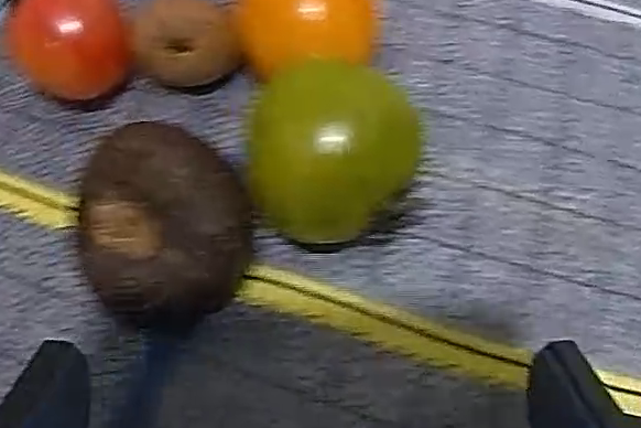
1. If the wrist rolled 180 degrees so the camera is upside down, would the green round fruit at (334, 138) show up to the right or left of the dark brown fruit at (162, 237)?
left
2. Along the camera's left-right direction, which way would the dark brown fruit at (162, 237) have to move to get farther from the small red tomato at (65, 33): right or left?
right
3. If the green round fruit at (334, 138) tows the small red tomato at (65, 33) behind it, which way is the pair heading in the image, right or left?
right
